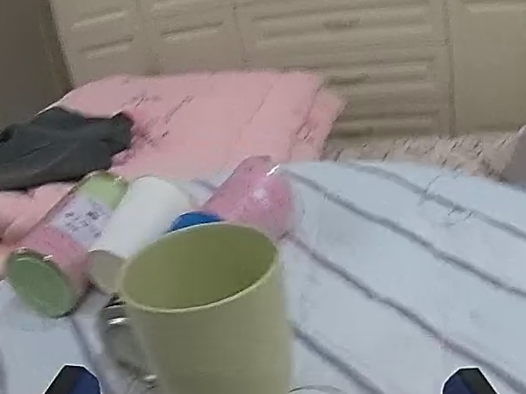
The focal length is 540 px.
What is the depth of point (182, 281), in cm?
28.4
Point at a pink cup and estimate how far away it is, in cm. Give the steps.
Pixel: (256, 194)
Edge pixels: (226, 180), (294, 207)
Size in the image = sqrt((294 - 226)^2 + (207 - 180)^2) = 73 px
Physical size: about 5.9 cm
Depth = focal length * physical size / size in the image = 540 * 5.9 / 73 = 43.6 cm
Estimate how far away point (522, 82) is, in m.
1.869
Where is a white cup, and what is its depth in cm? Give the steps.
Pixel: (154, 202)
Edge pixels: (87, 273), (172, 183)
Size in the image = sqrt((172 - 87)^2 + (273 - 183)^2) = 124 px
Physical size: about 9.9 cm
Depth = focal length * physical size / size in the image = 540 * 9.9 / 124 = 43.1 cm
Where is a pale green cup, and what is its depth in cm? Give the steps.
Pixel: (217, 361)
Edge pixels: (140, 347), (288, 327)
Size in the image = sqrt((288 - 140)^2 + (347 - 327)^2) = 149 px
Physical size: about 6.9 cm
Depth = focal length * physical size / size in the image = 540 * 6.9 / 149 = 25.0 cm
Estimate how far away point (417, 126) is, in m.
2.061
